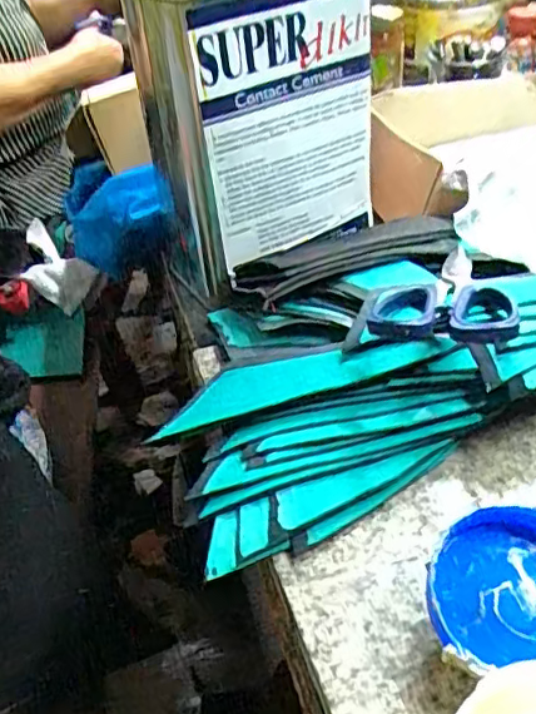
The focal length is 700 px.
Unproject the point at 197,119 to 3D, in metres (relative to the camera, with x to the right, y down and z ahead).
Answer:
(-0.050, -0.166, 0.494)

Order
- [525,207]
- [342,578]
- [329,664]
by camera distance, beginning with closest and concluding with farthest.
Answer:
[329,664]
[342,578]
[525,207]

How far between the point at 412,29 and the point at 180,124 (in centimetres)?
59.9

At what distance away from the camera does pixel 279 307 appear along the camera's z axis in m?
0.49

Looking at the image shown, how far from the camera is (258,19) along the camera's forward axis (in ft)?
1.56

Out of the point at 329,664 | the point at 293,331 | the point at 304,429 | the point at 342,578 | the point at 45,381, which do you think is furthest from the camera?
the point at 45,381

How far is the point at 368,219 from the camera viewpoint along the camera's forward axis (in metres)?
0.59

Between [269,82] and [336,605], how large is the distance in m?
0.35

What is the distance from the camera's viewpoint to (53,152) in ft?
4.01

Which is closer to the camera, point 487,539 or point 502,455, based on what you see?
point 487,539

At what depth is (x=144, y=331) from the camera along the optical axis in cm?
187.9

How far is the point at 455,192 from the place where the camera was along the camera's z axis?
563 millimetres

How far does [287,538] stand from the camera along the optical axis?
35.7cm

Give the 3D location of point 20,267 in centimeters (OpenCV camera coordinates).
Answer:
(-34.6, -12.5, 98.3)

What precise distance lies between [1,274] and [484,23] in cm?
77.0

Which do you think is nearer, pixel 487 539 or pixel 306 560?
pixel 487 539

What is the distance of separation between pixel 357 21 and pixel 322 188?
4.69 inches

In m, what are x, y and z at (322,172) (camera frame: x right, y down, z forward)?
(0.042, -0.143, 0.548)

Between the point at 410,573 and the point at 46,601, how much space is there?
1.032ft

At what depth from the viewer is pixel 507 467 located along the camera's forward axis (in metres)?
0.39

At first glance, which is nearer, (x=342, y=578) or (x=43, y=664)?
(x=342, y=578)

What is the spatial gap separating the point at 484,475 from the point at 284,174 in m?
0.27

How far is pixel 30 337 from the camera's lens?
0.99m
